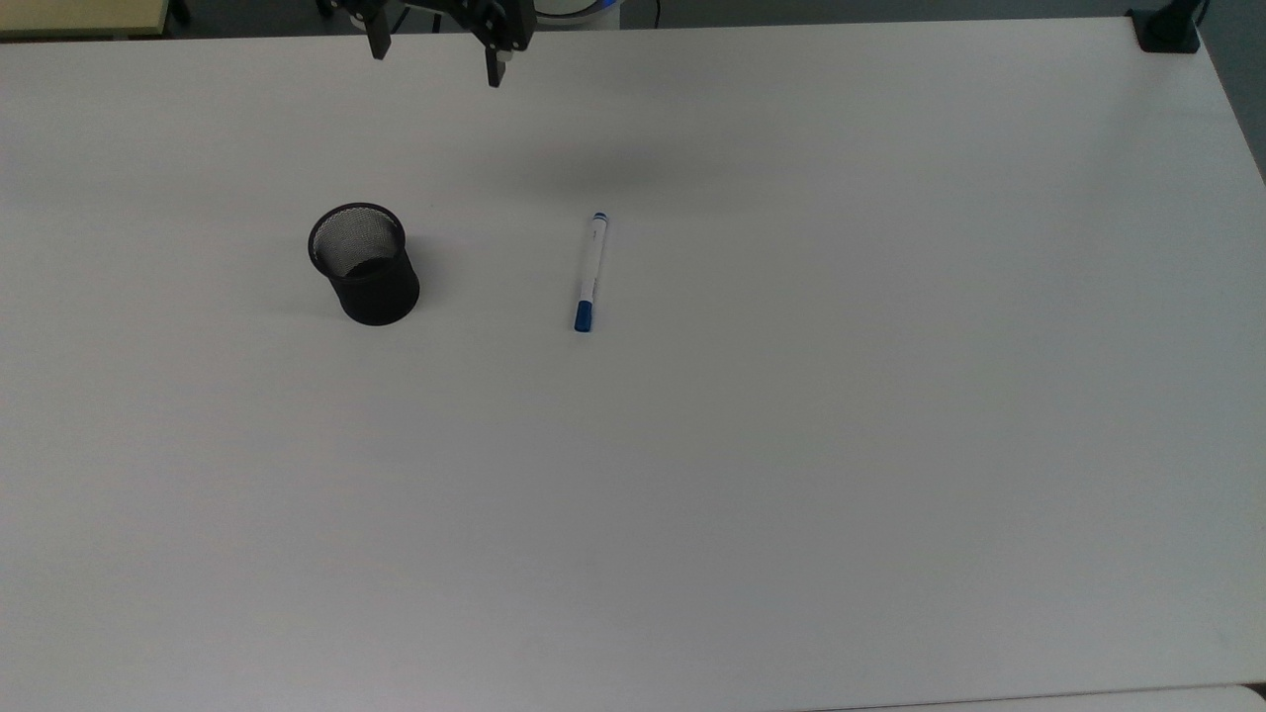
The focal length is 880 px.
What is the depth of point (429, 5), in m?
0.615
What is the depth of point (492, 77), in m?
0.661
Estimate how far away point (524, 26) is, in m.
0.628
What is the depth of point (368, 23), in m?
0.645
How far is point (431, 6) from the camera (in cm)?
61.6
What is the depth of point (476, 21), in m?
0.613
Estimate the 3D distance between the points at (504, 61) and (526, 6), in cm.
4.9
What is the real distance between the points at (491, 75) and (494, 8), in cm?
5.0
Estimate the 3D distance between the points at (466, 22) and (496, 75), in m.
0.055
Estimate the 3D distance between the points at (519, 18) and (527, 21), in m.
0.027
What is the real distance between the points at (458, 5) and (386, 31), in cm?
10.0
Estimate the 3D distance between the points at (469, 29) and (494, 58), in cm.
3.4
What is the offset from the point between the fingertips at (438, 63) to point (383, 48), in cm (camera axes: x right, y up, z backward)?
-4.2, 1.1, 0.3
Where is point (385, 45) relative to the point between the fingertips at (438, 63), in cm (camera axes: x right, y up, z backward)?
-4.1, 1.4, -0.1
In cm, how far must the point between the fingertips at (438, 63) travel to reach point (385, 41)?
4.4
